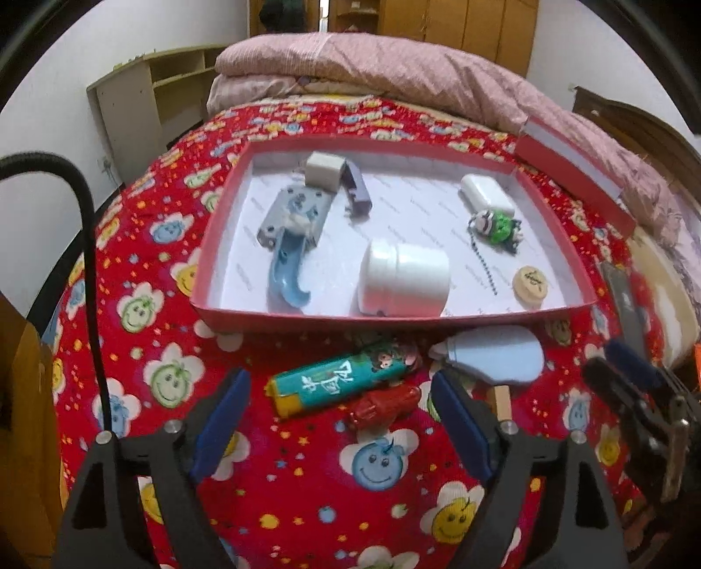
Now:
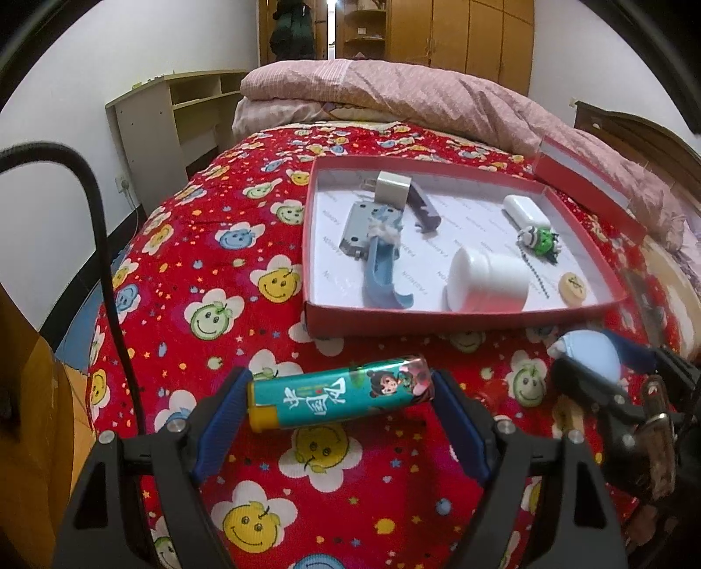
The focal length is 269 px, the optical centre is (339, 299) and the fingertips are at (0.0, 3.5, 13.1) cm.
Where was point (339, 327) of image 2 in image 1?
[230, 325]
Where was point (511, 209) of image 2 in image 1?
[468, 191]
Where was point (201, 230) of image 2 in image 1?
[141, 224]
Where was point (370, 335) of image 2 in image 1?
[269, 332]
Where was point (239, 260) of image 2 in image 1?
[164, 255]
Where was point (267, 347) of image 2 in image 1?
[176, 340]
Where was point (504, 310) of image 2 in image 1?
[413, 315]
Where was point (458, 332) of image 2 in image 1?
[366, 332]
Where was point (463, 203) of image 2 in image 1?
[412, 184]
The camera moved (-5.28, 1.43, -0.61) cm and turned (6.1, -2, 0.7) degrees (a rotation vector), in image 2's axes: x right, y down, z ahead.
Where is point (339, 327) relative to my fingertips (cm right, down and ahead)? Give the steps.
In image 1: (230, 325)
Lens distortion: small
Corrected for the turn = (230, 325) rotated by (-6.1, 2, -0.7) degrees = (240, 355)
Shift in x = 240 - 339 = -99 px
Pixels from centre = 240 - 339 = -99 px
Depth = (focal length * move right - pixels from centre * move ahead) / shift = (269 * (-5.28) - (-99) * (-0.61)) / (-99) = (-1420.32 - 60.39) / (-99) = -1480.71 / (-99) = 15.0 cm
Right of the camera = (x - centre x) * depth / focal length = (339 - 339) * 15.0 / 269 = 0.0 cm
Down from the camera = (y - centre y) * depth / focal length = (327 - 299) * 15.0 / 269 = 1.6 cm
Offset = (right, down, depth) - fingertips = (0.0, 1.6, 15.0) - (0.0, 3.5, 13.1) = (0.0, -1.9, 1.9) cm
Between the fingers? no
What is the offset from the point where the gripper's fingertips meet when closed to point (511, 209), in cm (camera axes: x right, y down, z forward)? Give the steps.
In image 1: (468, 191)
Lens distortion: too large to triangulate
Depth by eye ≈ 22.6 cm
Right of the camera ≈ 17.8 cm
Down from the camera ≈ -9.3 cm
Offset = (right, down, depth) - fingertips = (17.8, -9.3, 22.6) - (0.0, 3.5, 13.1) = (17.8, -12.8, 9.5) cm
Between the fingers? no
